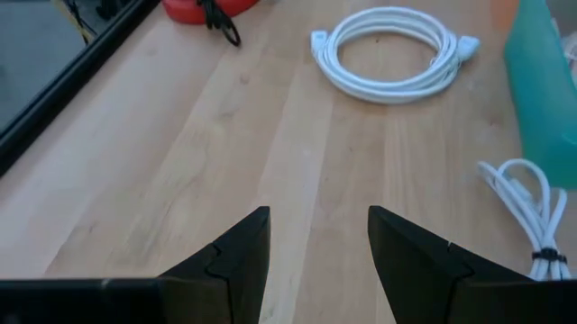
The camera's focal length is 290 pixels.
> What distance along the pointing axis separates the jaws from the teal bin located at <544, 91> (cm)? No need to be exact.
11 centimeters
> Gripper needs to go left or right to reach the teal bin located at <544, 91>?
right
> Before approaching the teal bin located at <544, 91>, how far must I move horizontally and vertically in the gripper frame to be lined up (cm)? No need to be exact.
right 16 centimeters and up 4 centimeters
